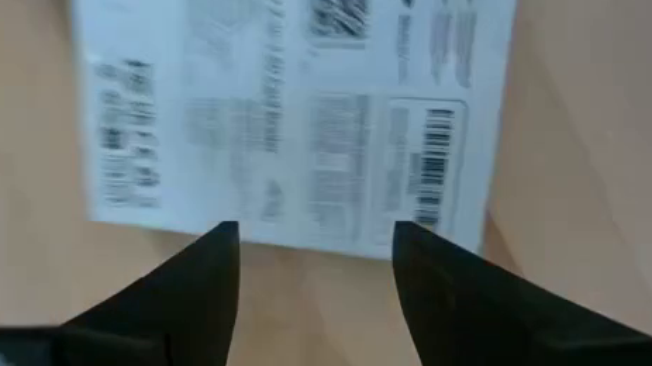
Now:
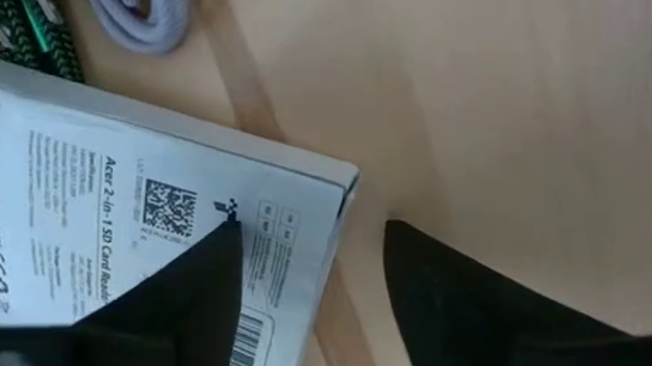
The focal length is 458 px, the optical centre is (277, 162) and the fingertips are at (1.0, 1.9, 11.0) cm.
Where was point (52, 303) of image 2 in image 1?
[206, 174]
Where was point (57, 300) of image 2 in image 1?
[212, 168]
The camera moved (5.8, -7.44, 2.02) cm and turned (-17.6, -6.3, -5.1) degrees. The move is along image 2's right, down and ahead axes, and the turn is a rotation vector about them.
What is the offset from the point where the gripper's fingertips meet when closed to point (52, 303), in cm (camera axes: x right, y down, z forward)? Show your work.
Same point in image 1: (206, 174)
Lens distortion: small
Without the rotation = (206, 174) rotated by (17.6, 6.3, 5.1) degrees = (261, 26)
Parallax in y = 26 − 303 = -277 px
Pixels from centre = 26 − 162 = -136 px
Depth = (focal length × move down − pixels from centre × move ahead) / parallax = (458 × (-7.44) − (-136) × 2.02) / (-277) = (-3407.52 − (-274.72)) / (-277) = -3132.8 / (-277) = 11.3 cm
Right of the camera = (x − centre x) × depth / focal length = (52 − 277) × 11.3 / 458 = -5.6 cm
Down from the camera = (y − centre y) × depth / focal length = (303 − 162) × 11.3 / 458 = 3.5 cm
From the fingertips = (right, down, depth) − fingertips = (-5.6, 3.5, 11.3) − (1.0, 1.9, 11.0) = (-6.6, 1.6, 0.3) cm
Between the fingers? no
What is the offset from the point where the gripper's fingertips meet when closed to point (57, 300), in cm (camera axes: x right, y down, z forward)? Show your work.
Same point in image 1: (212, 168)
Lens distortion: small
Without the rotation = (212, 168) rotated by (17.6, 6.3, 5.1) degrees = (267, 20)
Parallax in y = 20 − 300 = -280 px
Pixels from centre = 20 − 162 = -142 px
Depth = (focal length × move down − pixels from centre × move ahead) / parallax = (458 × (-7.44) − (-142) × 2.02) / (-280) = (-3407.52 − (-286.84)) / (-280) = -3120.68 / (-280) = 11.1 cm
Right of the camera = (x − centre x) × depth / focal length = (57 − 277) × 11.1 / 458 = -5.3 cm
Down from the camera = (y − centre y) × depth / focal length = (300 − 162) × 11.1 / 458 = 3.3 cm
From the fingertips = (right, down, depth) − fingertips = (-5.3, 3.3, 11.1) − (1.0, 1.9, 11.0) = (-6.3, 1.4, 0.1) cm
Between the fingers? no
